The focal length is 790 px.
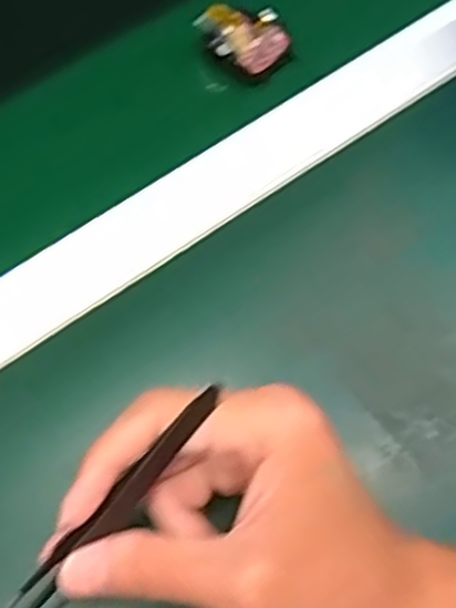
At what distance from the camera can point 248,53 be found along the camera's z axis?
0.46 m

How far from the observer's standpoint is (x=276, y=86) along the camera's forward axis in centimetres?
46.2

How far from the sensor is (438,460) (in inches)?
14.67

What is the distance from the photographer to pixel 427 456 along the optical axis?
1.220 feet

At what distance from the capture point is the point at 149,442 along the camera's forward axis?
26.5 centimetres

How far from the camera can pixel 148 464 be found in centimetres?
26.7

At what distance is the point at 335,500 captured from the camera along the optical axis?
10.41 inches

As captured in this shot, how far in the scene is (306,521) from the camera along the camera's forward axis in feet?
0.85
